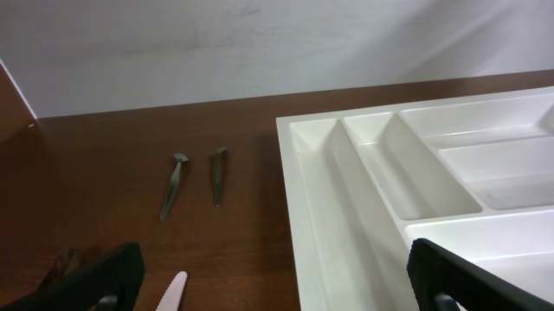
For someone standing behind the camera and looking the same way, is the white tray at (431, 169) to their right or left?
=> right
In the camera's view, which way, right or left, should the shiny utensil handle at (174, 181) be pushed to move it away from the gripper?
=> left
